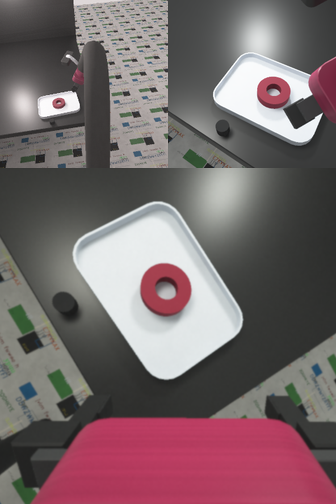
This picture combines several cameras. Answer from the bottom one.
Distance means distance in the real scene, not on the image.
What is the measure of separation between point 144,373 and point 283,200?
1.229 feet

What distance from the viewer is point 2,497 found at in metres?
1.072

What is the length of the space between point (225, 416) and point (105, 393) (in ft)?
3.546

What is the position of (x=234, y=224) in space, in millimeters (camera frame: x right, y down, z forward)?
(109, -179, 392)

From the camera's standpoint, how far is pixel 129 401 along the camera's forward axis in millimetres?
329

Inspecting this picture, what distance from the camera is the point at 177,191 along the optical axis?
38.5 cm

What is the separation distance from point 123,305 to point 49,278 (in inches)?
3.96

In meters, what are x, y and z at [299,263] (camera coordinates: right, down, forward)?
(0.227, -0.122, 0.400)

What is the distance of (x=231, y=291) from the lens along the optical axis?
1.229 ft

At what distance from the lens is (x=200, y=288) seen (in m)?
0.365

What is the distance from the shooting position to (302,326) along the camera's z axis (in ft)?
1.258

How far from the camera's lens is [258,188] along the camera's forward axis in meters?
0.408

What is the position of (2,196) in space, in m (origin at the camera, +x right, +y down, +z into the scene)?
(-0.214, -0.181, 0.348)

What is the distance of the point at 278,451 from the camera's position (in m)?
0.060

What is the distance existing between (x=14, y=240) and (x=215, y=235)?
281 mm

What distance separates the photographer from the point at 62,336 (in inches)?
13.03
